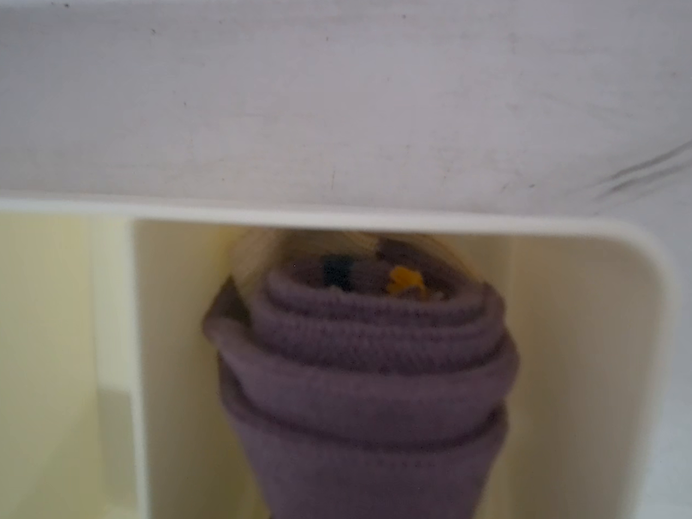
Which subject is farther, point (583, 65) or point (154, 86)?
point (154, 86)

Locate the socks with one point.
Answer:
(366, 382)

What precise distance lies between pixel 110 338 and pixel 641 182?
0.180 m

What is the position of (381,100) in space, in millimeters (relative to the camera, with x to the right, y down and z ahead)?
(11, -45, 110)

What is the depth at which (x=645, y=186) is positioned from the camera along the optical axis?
97 millimetres

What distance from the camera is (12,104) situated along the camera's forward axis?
138 mm

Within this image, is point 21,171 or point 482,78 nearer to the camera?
point 482,78

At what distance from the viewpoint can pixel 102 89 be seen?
13.0 cm

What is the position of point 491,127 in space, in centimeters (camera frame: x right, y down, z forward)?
(4.2, -3.6, 10.4)

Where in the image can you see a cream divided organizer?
(362, 218)

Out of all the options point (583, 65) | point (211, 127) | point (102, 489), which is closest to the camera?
point (583, 65)

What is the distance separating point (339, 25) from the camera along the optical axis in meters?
0.110

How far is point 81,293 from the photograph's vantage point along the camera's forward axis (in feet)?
0.439

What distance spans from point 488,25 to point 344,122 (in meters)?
0.047

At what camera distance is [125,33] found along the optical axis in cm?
12.5

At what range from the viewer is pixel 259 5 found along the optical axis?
11.4cm

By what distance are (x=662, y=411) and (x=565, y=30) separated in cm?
10.6

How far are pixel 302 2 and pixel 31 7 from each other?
97 millimetres

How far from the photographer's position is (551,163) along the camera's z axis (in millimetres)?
102
